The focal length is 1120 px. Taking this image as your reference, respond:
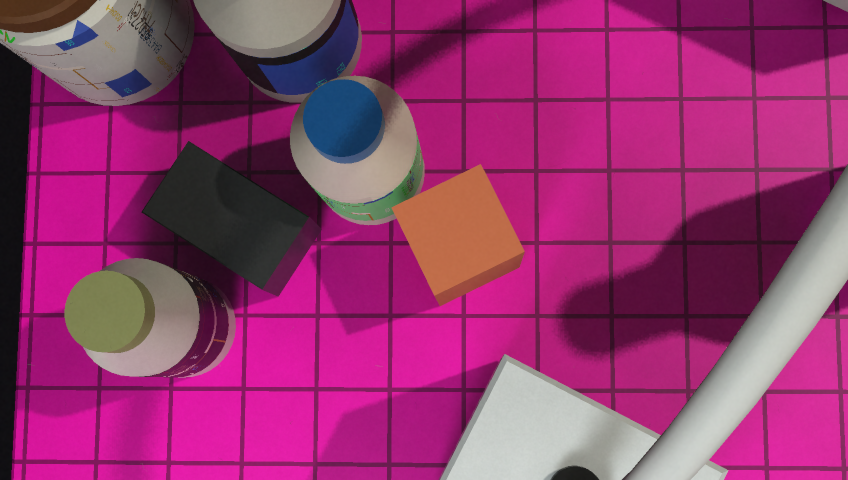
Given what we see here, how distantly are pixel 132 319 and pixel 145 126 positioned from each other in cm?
15.5

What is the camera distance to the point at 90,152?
1.758ft

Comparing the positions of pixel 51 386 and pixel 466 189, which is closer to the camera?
pixel 466 189

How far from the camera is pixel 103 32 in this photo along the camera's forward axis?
1.467 feet

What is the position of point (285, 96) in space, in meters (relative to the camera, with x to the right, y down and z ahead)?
(-0.065, -0.067, 0.523)

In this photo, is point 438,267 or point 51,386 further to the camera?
point 51,386

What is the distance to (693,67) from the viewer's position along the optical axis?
0.526 metres

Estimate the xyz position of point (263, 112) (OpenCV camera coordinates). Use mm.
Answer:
(-77, -61, 534)

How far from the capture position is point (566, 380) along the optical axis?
51.1cm

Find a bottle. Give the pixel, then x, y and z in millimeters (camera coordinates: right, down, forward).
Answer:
[358, 148], at (-25, -34, 419)

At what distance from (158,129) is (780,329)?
1.256ft

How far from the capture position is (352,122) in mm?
420

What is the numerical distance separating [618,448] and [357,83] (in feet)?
0.543

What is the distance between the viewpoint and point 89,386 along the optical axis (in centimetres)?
52.1

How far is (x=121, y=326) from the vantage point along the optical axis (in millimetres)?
409

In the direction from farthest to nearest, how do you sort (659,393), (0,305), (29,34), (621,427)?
(0,305)
(659,393)
(29,34)
(621,427)

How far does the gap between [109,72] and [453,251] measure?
169mm

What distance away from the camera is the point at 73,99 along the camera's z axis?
54.0 cm
